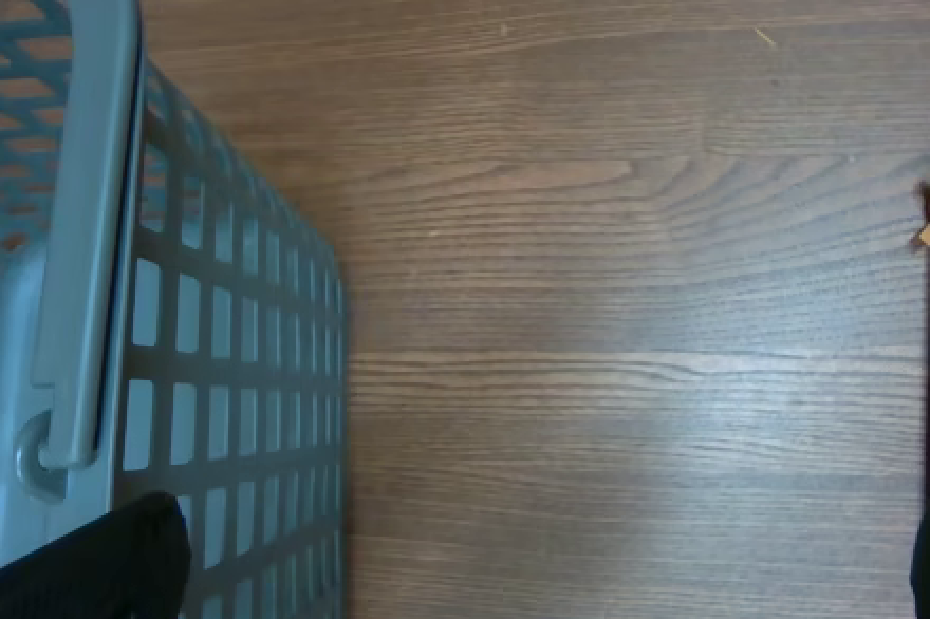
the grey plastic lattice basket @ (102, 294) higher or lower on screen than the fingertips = higher
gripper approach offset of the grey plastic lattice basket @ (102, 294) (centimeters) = 7.1
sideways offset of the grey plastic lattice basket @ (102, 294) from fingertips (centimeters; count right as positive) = -10.1
